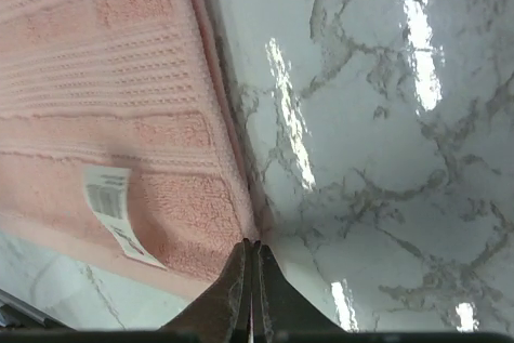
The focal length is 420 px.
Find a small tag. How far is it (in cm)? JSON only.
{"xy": [105, 183], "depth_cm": 18.6}
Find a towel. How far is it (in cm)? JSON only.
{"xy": [64, 47], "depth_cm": 18.0}
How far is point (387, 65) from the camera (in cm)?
9.9
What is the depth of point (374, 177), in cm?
11.4
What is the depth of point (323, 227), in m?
0.134
